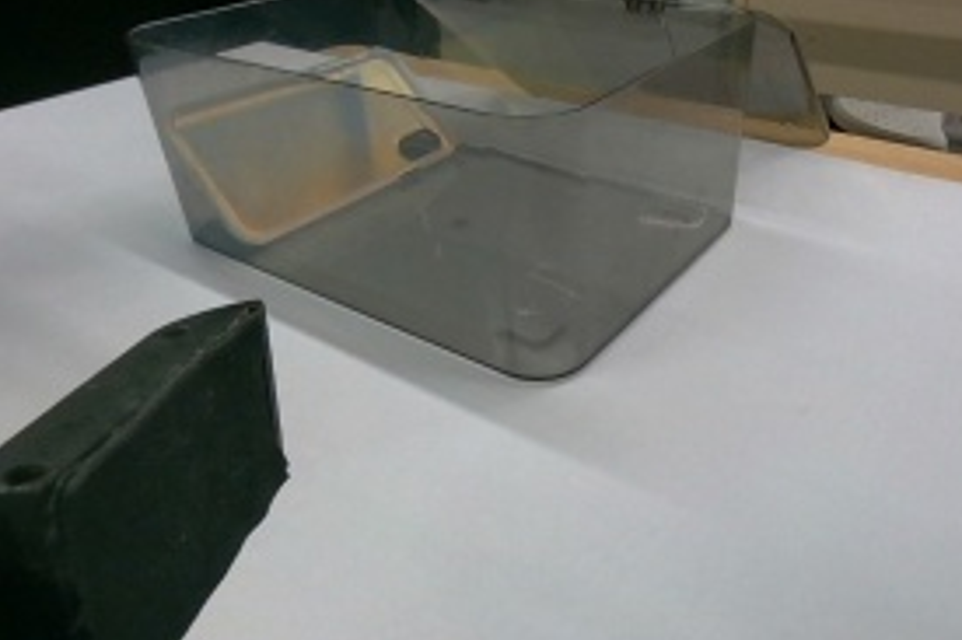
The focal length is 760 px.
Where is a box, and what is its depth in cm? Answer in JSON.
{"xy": [526, 194], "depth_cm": 23.1}
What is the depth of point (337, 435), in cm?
24.9
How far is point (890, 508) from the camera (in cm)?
21.8
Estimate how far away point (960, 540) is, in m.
0.207
